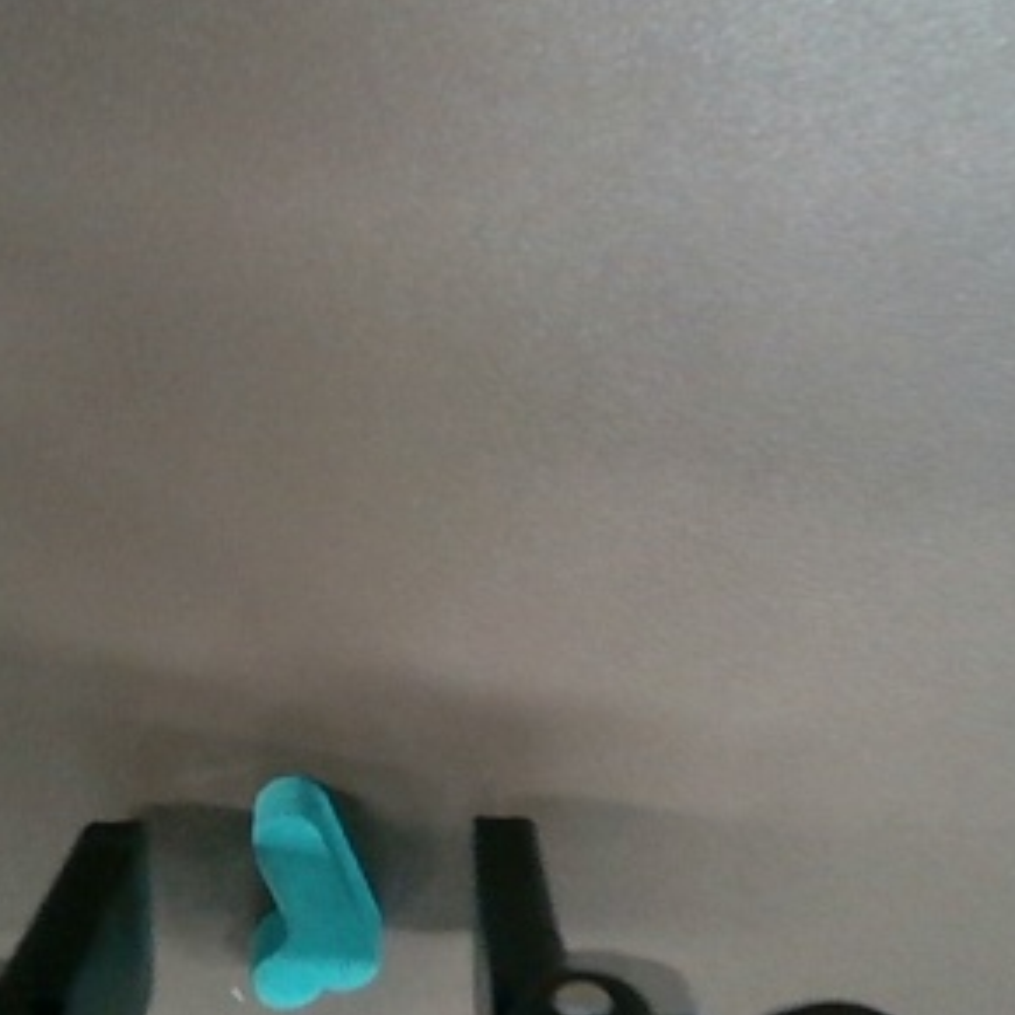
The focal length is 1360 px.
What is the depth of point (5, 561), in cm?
15.5
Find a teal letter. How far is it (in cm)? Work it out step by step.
Location: (302, 894)
Endpoints: (264, 892), (376, 892)
Span in the image = 376 - 264 = 112 px
True span ≈ 1.3 cm
Depth = focal length × true span / span in the image = 1360 × 1.3 / 112 = 15.8 cm
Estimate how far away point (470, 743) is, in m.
0.164
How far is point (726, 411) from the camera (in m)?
0.153
